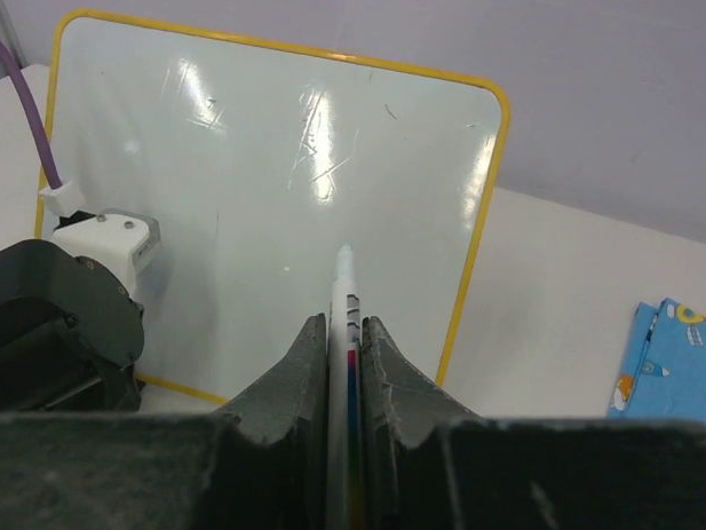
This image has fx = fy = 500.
What's the distance to pixel (69, 81) from the camera position (centimeters)? Roughly is fine. Don't use digits.
Answer:
Thirty-eight centimetres
How far is pixel (171, 402) from where the picture was taken (centimeters)? Roughly is fine. Don't use digits.
Answer:
Forty-one centimetres
Am I right that pixel (201, 281) is closer to the camera than pixel (290, 15), or not? Write 1 for yes and 0 for no.
Answer:
1
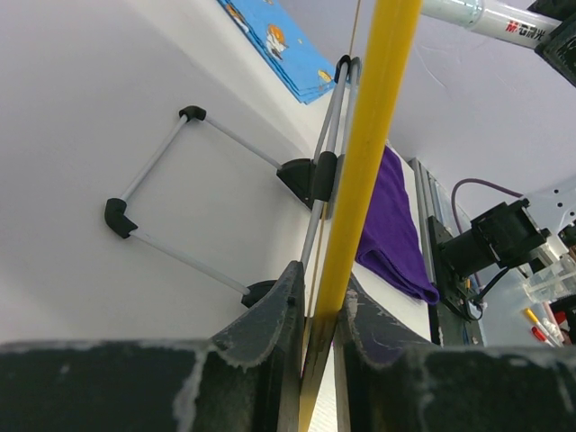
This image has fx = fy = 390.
What's the distance to pixel (57, 98) from the camera position (centimeters)? Roughly is fine. Don't use digits.
Answer:
Twenty-six centimetres
How far is pixel (20, 129) from where the picture was taken (centimeters)? Roughly is fine. Don't use digits.
Answer:
Twenty-three centimetres
Am I right that pixel (570, 22) is closer to the camera than pixel (192, 51), or not? Write 1 for yes and 0 for no.
Answer:
1
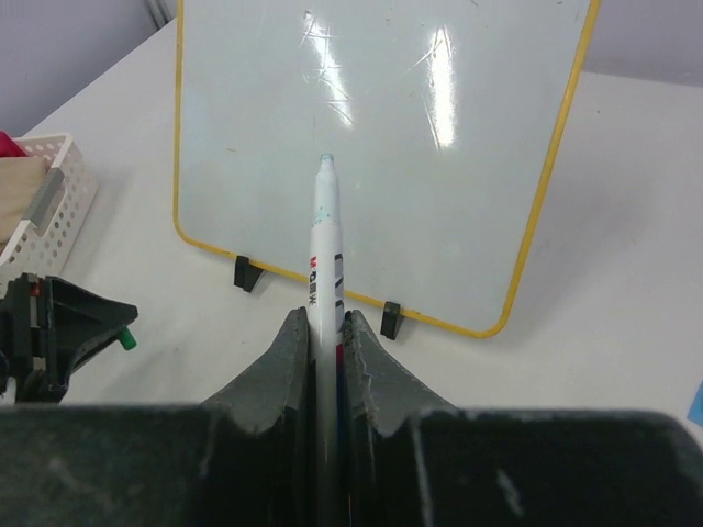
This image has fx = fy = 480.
What's the distance to pixel (10, 94) from the camera position (centimeters)? Roughly is fine. Don't use digits.
Answer:
Seventy-four centimetres
How far is pixel (13, 108) from where the picture was taken (centimeters)? Roughly is fine. Don't use digits.
Answer:
Seventy-five centimetres
Am I right that pixel (664, 58) is closer to the camera than pixel (497, 158), or not? Write 1 for yes and 0 for no.
Answer:
0
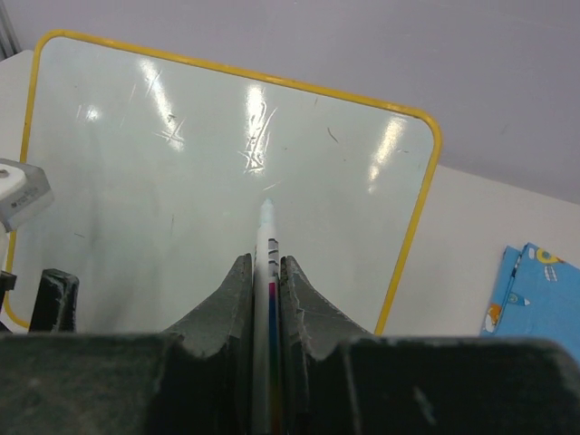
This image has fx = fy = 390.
What's the distance to pixel (366, 83) from the camera position (centimeters)? Roughly is fine. Don't use digits.
Answer:
Sixty-five centimetres
How far is pixel (162, 314) from where the picture was taken (centimeters)? Roughly is fine. Don't use digits.
Answer:
Thirty-five centimetres
Am I right that pixel (401, 77) is closer to the camera than pixel (382, 272), or not? Write 1 for yes and 0 for no.
Answer:
0
